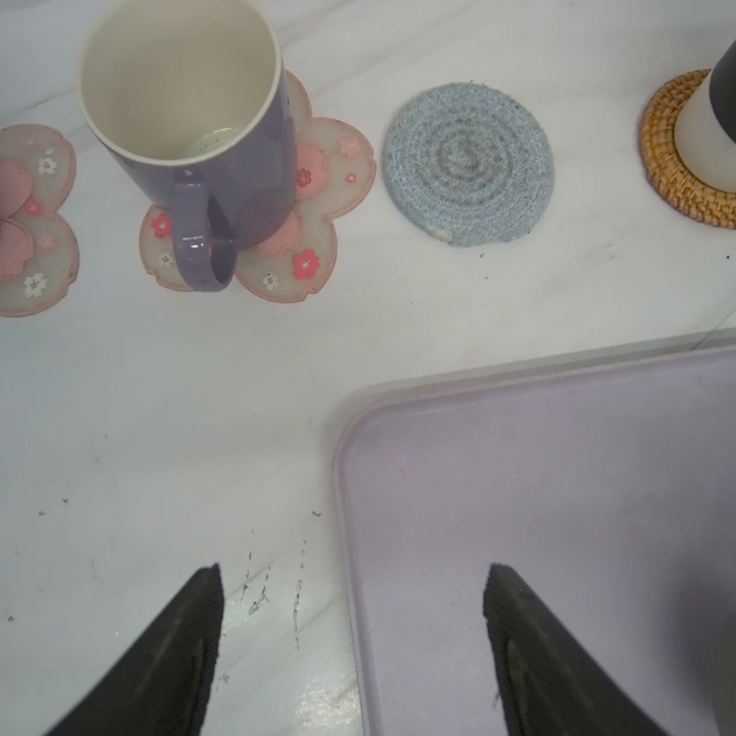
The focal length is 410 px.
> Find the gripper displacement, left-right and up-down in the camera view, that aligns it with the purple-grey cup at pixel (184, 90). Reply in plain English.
3.6 in left and 4.2 in up, then it's aligned.
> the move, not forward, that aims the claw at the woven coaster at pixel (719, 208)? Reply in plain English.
Shift 8.9 in right and 2.0 in up.
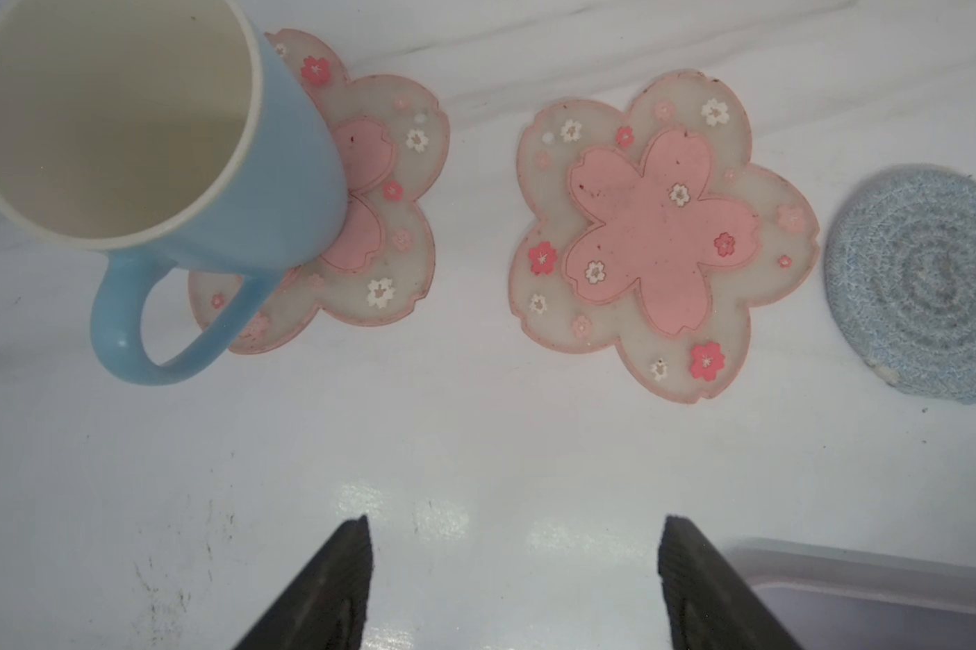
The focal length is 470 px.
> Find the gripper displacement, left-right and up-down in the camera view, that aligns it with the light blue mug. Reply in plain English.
5.6 in left and 2.1 in up, then it's aligned.
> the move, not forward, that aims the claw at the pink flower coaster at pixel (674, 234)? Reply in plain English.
Shift 3.1 in right and 0.1 in up.
